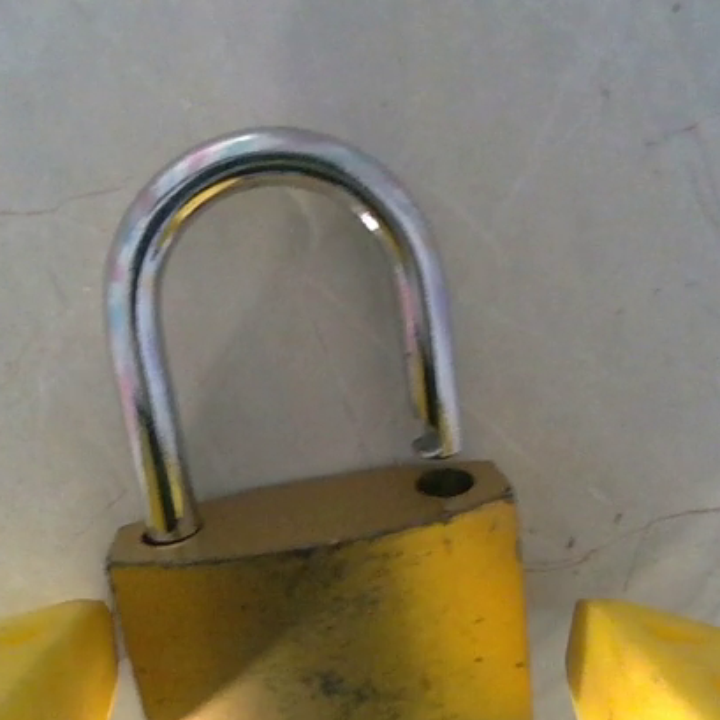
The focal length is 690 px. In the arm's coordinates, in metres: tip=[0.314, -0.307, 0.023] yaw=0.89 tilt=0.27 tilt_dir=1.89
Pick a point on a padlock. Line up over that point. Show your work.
Padlock: pixel (324, 629)
Where the gripper would land: (342, 637)
Error right in the image ≈ -0.004 m
Error up in the image ≈ 0.010 m
Image right, in the arm's axes = (cos(yaw), sin(yaw)) = (cos(0.89), sin(0.89)) = (0.629, 0.777)
Image up, in the arm's axes = (-sin(yaw), cos(yaw)) = (-0.777, 0.629)
Move = error right * image right + error up * image up = -0.004 * (0.629, 0.777) + 0.010 * (-0.777, 0.629) = (-0.010, 0.003) m
Target = tip + move = (0.314, -0.307) + (-0.010, 0.003) = (0.304, -0.304) m
Distance to move = sqrt((-0.010)^2 + 0.003^2) = 0.010 m
Already lined up (within 0.02 m)? 0.010 < 0.02, so yes
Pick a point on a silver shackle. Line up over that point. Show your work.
Silver shackle: pixel (273, 154)
Where the gripper would land: (342, 637)
Error right in the image ≈ -0.008 m
Error up in the image ≈ 0.062 m
Image right, in the arm's axes = (cos(yaw), sin(yaw)) = (cos(0.89), sin(0.89)) = (0.629, 0.777)
Image up, in the arm's axes = (-sin(yaw), cos(yaw)) = (-0.777, 0.629)
Move = error right * image right + error up * image up = -0.008 * (0.629, 0.777) + 0.062 * (-0.777, 0.629) = (-0.053, 0.033) m
Target = tip + move = (0.314, -0.307) + (-0.053, 0.033) = (0.261, -0.274) m
Distance to move = sqrt((-0.053)^2 + 0.033^2) = 0.062 m
Already lined up (within 0.02 m)? 0.062 >= 0.02, so no
